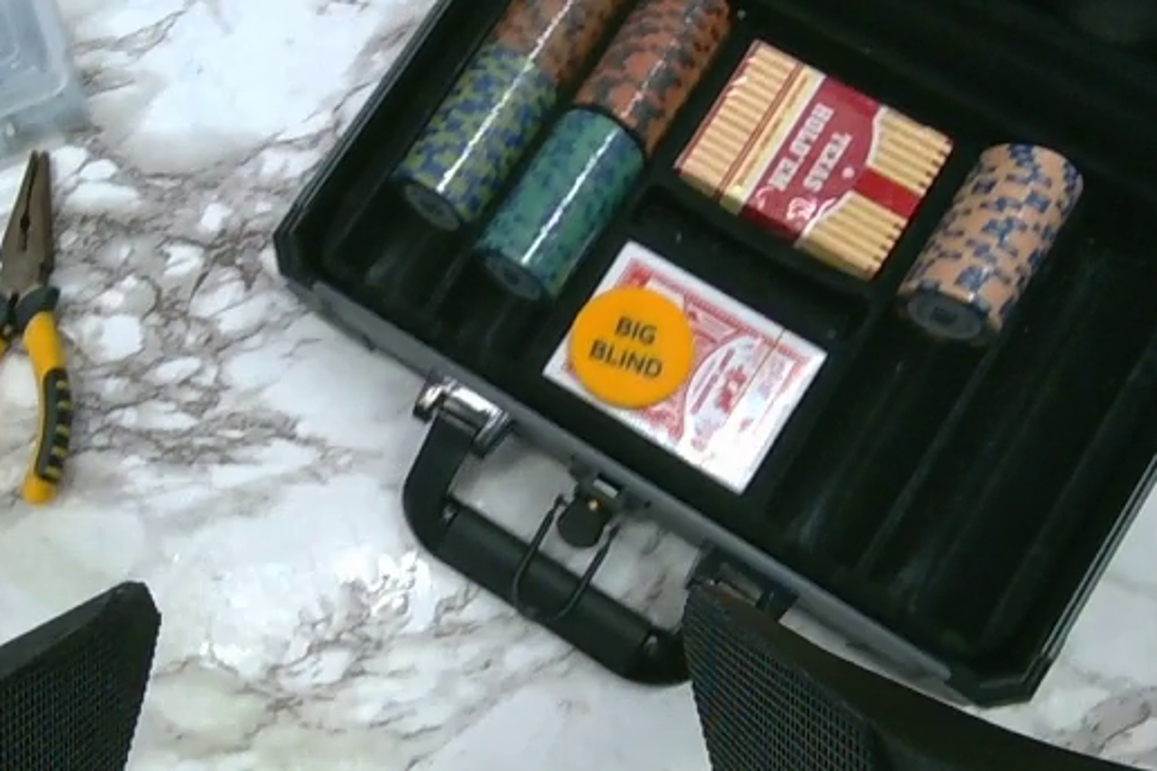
Distance of the case handle from the lens?
=> ~13.6 in
The orange BIG BLIND button: how wide?
=> ~1.9 in
Distance from the orange card deck at x=815, y=142 to the case handle at x=541, y=572?
=> ~8.1 in
